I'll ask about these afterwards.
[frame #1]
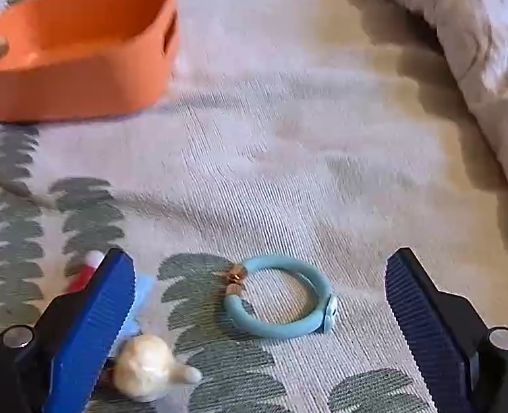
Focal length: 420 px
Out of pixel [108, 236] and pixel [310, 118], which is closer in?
Pixel [108, 236].

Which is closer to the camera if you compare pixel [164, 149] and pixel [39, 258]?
Pixel [39, 258].

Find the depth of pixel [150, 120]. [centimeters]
32.3 centimeters.

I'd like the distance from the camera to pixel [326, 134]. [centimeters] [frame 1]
30.8 centimeters.

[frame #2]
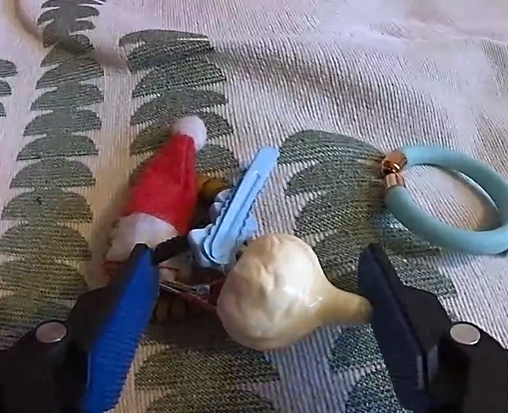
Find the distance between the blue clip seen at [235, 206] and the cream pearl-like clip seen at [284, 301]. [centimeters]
3.9 centimeters.

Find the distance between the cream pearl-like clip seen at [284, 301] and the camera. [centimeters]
10.1 centimeters.

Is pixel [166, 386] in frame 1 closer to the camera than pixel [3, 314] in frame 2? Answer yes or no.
No.

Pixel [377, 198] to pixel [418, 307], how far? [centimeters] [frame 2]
6.9 centimeters.

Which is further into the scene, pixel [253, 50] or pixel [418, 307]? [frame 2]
Pixel [253, 50].

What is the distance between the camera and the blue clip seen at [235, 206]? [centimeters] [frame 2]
12.8 centimeters.

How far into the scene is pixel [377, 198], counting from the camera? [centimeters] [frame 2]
15.0 centimeters.

